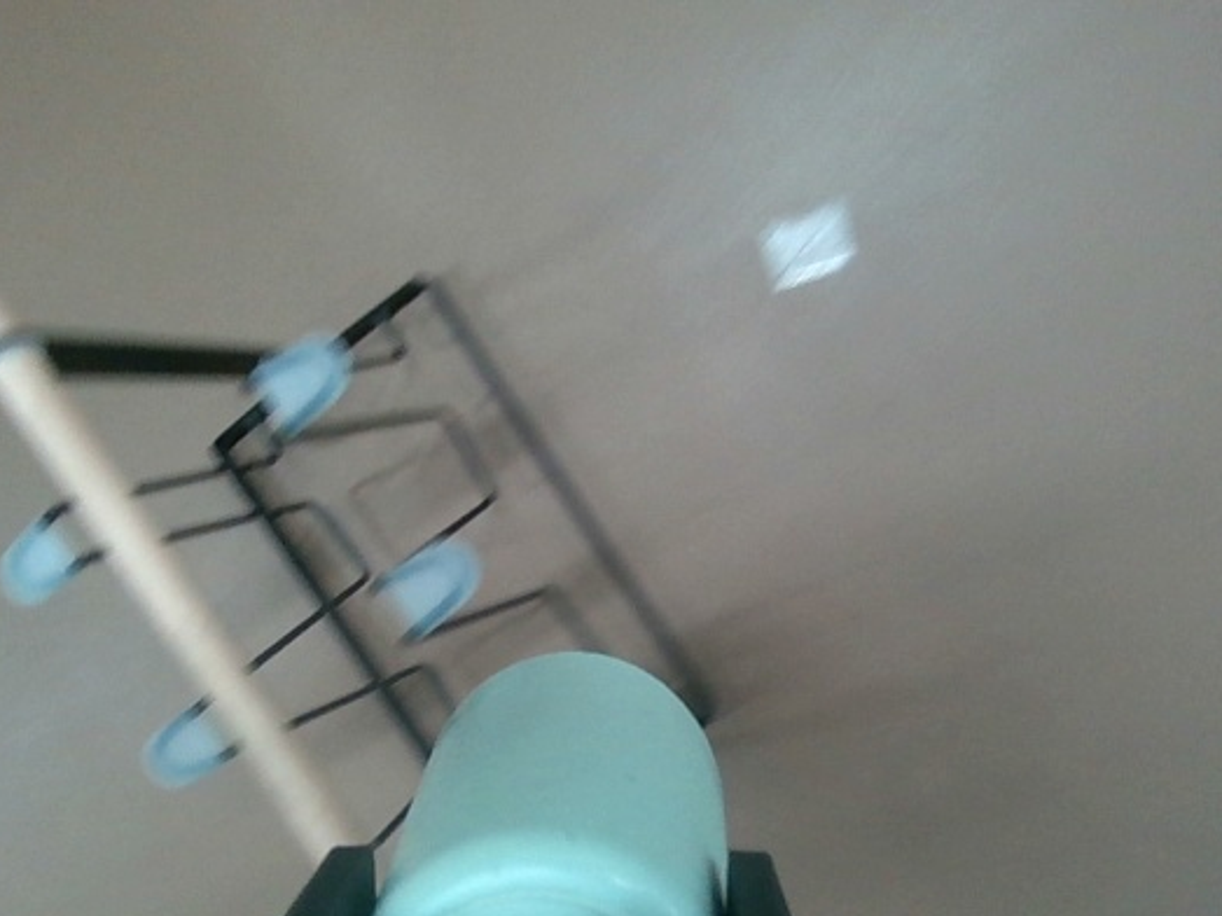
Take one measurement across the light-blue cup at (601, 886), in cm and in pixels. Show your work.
Physical span ≈ 5.3 cm
Opposite edges: (384, 886), (723, 886)
Span in pixels = 723 − 384 = 339 px
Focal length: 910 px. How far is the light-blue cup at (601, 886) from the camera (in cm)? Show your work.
Depth = focal length × physical span / span in pixels = 910 × 5.3 / 339 = 14.2 cm
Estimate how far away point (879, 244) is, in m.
0.35
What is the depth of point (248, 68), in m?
0.39
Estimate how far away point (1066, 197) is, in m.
0.33
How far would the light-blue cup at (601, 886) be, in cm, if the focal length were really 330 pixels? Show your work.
Depth = focal length × physical span / span in pixels = 330 × 5.3 / 339 = 5.2 cm
